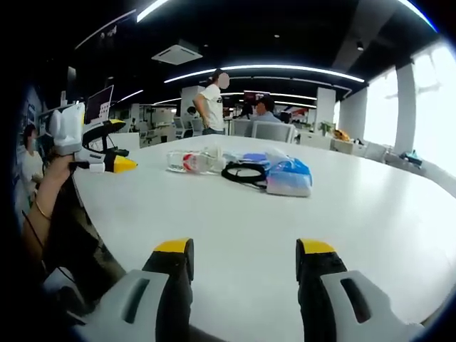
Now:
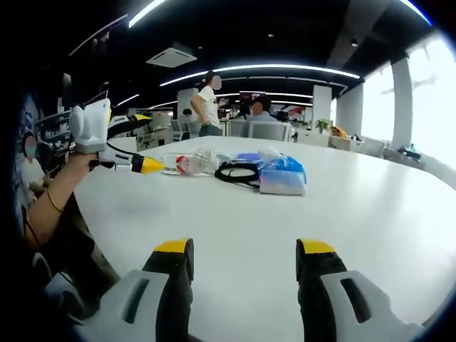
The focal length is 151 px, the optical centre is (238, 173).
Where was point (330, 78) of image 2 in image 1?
[334, 80]
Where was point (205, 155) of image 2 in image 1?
[212, 154]
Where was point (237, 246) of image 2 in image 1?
[247, 244]
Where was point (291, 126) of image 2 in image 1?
[294, 128]
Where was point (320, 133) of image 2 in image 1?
[323, 136]
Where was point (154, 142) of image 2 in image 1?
[156, 138]
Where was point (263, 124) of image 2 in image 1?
[267, 124]
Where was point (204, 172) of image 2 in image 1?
[210, 170]
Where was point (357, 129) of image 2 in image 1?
[360, 133]
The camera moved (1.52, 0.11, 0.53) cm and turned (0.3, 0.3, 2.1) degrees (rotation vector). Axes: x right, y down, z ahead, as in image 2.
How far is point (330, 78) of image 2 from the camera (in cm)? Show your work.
Match in image 1: (334, 80)
Lens distortion: too large to triangulate
Estimated depth ≈ 381.3 cm
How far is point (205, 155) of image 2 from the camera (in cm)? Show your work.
Match in image 1: (212, 154)
Lens distortion: small
Corrected for the turn = (212, 154) rotated by (-0.3, -0.3, -2.1) degrees = (211, 156)
Shift in x = 211 − 205 = 6 px, too small to triangulate
Estimated depth ≈ 44.0 cm
